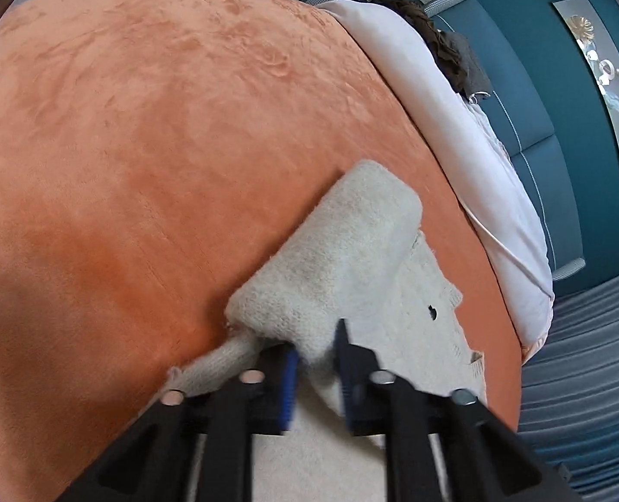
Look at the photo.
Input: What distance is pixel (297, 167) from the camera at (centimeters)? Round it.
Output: 20 centimeters
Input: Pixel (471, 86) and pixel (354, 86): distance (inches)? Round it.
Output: 33 inches
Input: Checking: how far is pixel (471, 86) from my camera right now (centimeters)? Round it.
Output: 78 centimeters
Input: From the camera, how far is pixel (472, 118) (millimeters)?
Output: 536 millimeters
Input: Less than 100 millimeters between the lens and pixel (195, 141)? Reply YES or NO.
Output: NO
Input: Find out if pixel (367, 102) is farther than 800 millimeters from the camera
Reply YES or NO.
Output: NO
